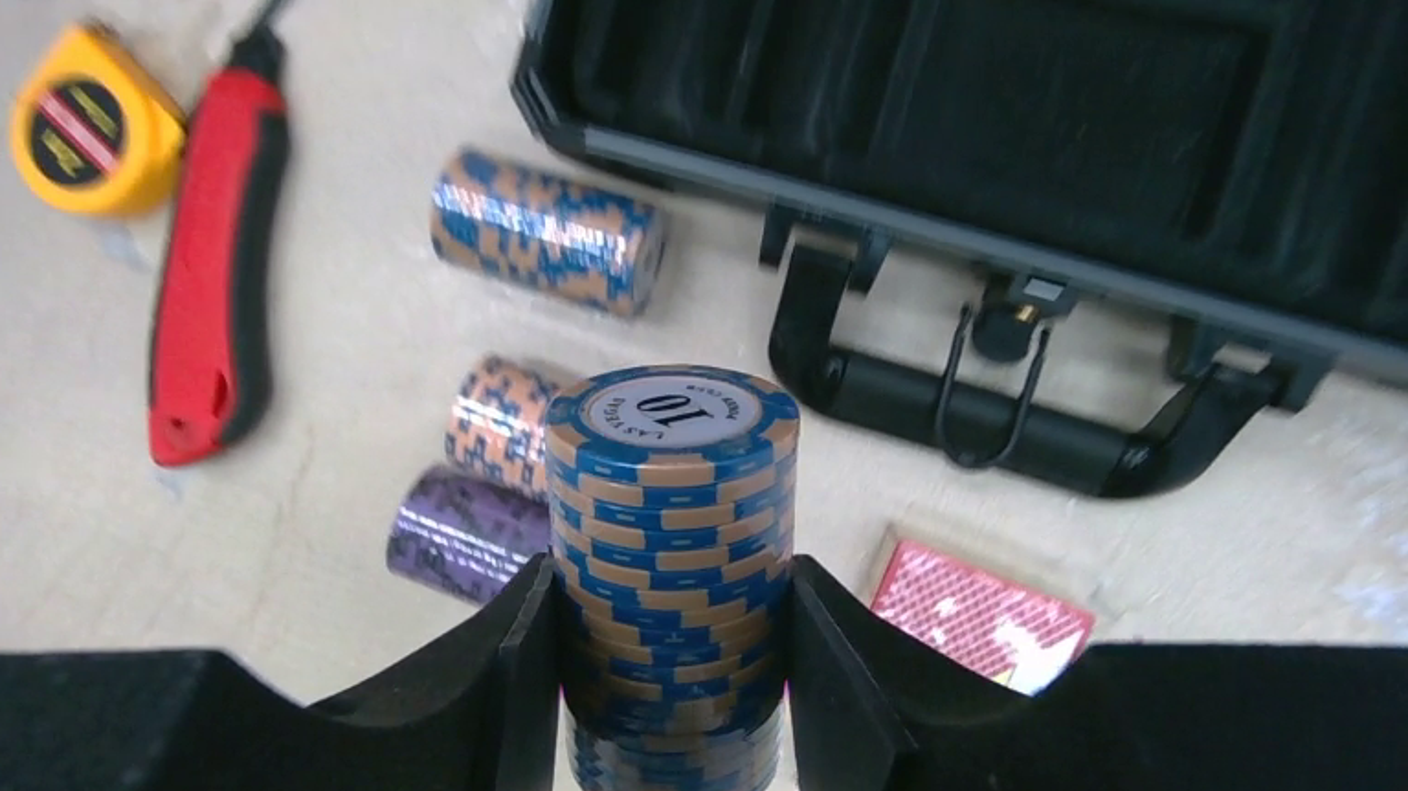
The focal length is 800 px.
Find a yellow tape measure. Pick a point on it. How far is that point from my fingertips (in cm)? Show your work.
Where the fingertips would meet: at (679, 566), depth ≈ 14.6 cm
Yellow tape measure: at (96, 131), depth ≈ 28.0 cm
Forward = object depth − fingertip depth = 28.0 − 14.6 = 13.4 cm
Right of the fingertips ≈ -20.9 cm
Down from the fingertips ≈ -12.1 cm
Straight-line distance = √(forward² + right² + down²) = √(13.4² + (-20.9)² + (-12.1)²) = 27.6 cm
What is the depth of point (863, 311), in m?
0.268
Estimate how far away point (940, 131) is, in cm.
25.2
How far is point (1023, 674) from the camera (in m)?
0.248
